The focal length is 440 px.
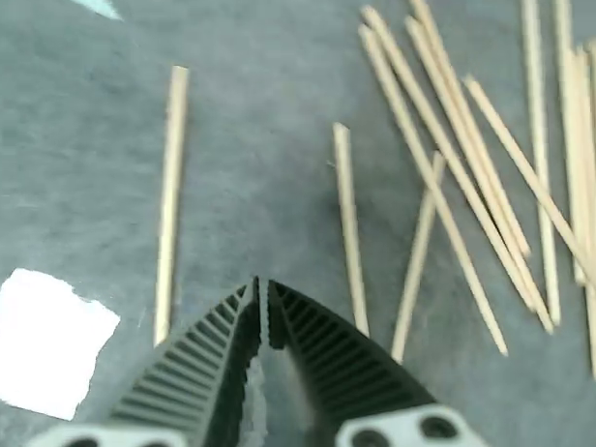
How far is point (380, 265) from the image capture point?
235mm

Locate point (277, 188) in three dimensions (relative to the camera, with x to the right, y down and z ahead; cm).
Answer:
(-1.1, -1.8, 22.4)

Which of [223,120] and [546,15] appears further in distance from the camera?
[546,15]

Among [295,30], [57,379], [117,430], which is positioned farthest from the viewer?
[295,30]

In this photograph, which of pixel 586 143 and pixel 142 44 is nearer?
pixel 142 44

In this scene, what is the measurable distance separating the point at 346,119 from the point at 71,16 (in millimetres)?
142

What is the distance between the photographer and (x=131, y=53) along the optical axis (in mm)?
210

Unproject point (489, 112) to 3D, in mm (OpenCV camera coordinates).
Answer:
(106, -61, 244)

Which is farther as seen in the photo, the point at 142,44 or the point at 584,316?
the point at 584,316

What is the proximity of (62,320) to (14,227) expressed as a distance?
0.158ft

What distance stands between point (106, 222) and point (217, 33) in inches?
4.23

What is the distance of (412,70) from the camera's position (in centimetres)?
23.8

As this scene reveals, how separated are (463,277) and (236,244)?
12.7 cm

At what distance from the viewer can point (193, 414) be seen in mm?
79

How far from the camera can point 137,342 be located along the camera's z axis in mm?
211

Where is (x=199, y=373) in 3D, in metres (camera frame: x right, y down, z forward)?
(-0.020, 0.031, 0.090)

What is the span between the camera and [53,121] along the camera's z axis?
204 millimetres

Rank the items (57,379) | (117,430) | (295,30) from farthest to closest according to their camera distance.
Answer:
1. (295,30)
2. (57,379)
3. (117,430)

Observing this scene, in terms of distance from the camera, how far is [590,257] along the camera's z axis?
0.255 metres

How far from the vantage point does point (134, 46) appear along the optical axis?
0.211 meters

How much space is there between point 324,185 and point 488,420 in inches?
6.34

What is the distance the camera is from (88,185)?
0.679 feet

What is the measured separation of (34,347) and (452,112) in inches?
9.47
